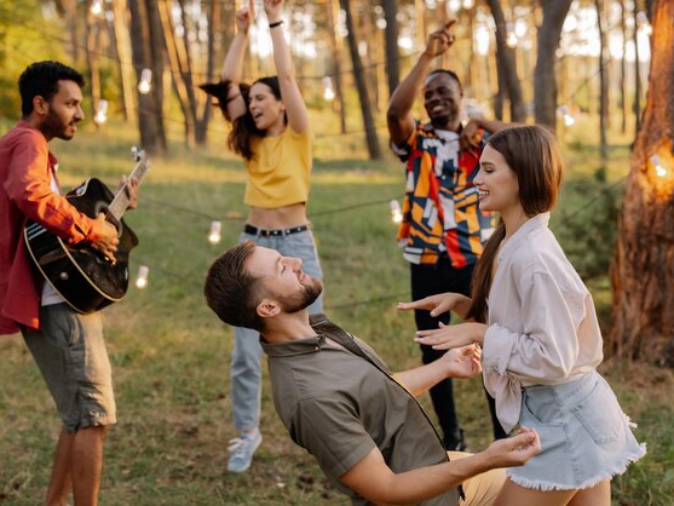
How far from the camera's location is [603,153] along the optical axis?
14521 mm

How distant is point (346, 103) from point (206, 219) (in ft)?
85.9

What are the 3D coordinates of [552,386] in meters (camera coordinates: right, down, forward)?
(0.58, 0.36, 2.30)

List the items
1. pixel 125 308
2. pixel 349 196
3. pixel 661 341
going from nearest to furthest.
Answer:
pixel 661 341 < pixel 125 308 < pixel 349 196

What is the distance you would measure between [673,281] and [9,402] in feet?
13.1

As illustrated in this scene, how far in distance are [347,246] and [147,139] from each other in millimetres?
6797

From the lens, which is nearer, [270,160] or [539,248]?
[539,248]

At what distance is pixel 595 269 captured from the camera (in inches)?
257

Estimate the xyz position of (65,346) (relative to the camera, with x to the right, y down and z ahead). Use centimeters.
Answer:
(-104, 36, 326)

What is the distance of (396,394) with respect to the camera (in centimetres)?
238

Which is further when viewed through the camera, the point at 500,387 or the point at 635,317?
the point at 635,317

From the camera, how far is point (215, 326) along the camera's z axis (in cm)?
674

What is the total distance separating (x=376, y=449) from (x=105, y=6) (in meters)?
27.4

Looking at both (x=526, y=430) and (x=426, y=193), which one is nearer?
(x=526, y=430)

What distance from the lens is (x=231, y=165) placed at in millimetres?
15369

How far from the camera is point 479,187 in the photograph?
2390 millimetres

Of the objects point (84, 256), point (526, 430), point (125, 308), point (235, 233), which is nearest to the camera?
point (526, 430)

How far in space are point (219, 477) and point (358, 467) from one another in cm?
219

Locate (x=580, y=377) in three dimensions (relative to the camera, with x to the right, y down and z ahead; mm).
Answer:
(653, 333, 2302)

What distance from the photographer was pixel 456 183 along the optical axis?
400cm

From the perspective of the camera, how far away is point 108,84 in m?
25.2

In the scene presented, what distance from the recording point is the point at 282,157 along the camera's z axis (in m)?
4.17

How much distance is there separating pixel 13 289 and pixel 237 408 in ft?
4.69
